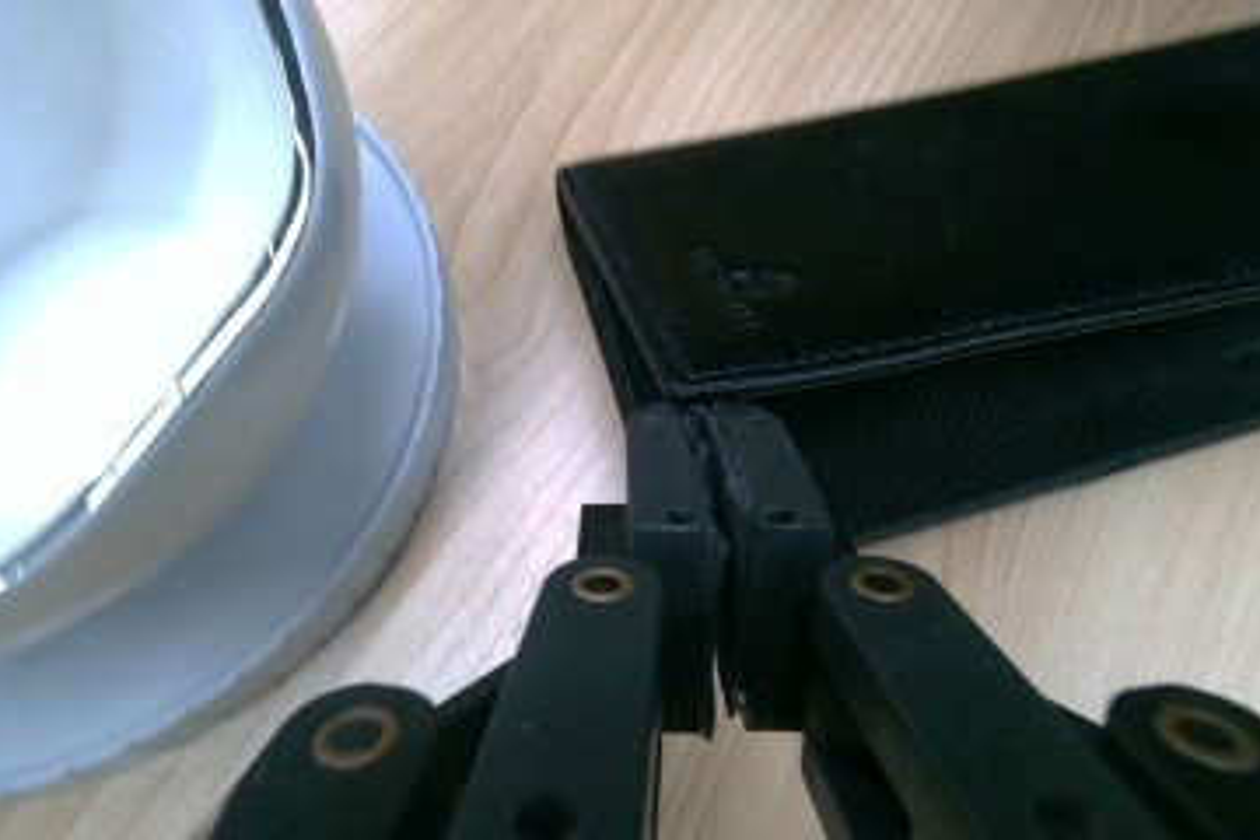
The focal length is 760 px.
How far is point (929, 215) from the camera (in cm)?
13.5
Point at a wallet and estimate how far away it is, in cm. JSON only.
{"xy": [1013, 274], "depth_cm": 11.7}
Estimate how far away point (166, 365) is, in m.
0.152
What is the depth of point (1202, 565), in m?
0.154
